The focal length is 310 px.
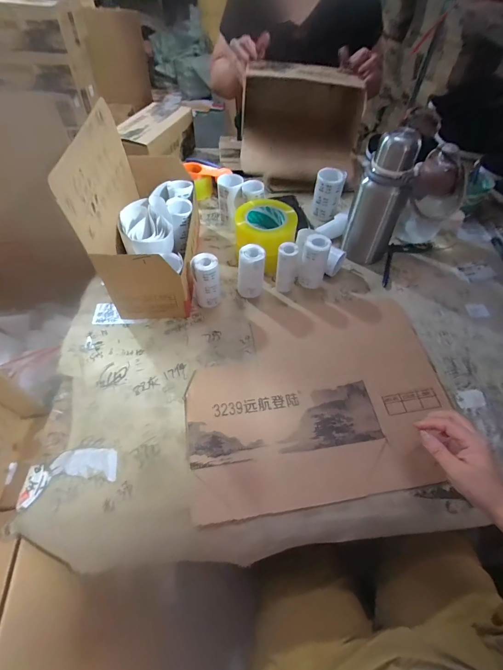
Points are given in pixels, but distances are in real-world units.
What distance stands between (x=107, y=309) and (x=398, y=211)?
1.935 feet

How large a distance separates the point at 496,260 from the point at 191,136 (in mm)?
965

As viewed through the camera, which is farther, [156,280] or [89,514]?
[156,280]

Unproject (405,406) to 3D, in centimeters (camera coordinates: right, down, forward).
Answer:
(25.4, 11.7, 51.0)

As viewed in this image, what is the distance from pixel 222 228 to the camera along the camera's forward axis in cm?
77.0

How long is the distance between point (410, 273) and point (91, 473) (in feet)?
2.332

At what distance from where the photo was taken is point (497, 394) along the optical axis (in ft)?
1.840

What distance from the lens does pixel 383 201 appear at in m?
0.583

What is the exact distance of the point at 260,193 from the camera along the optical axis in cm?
67.7

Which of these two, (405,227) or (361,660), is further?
(405,227)

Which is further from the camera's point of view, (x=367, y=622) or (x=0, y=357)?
(x=0, y=357)

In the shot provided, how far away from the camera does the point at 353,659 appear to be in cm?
41.4

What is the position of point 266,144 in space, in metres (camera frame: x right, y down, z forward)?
(0.060, -0.767, 1.246)

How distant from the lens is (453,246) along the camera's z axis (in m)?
0.782

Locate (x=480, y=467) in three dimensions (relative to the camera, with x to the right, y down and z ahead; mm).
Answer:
(279, 161, 378)

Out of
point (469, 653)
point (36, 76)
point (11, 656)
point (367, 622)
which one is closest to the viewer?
point (11, 656)

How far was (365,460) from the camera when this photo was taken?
1.523 feet

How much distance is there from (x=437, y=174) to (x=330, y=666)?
0.823 m

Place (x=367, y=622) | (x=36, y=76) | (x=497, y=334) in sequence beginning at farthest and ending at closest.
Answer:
(x=36, y=76) → (x=497, y=334) → (x=367, y=622)

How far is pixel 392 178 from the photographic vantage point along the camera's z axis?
543 millimetres

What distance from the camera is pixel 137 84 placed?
4.529ft

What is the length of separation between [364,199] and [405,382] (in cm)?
35.2

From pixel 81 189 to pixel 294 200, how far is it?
52.9 cm
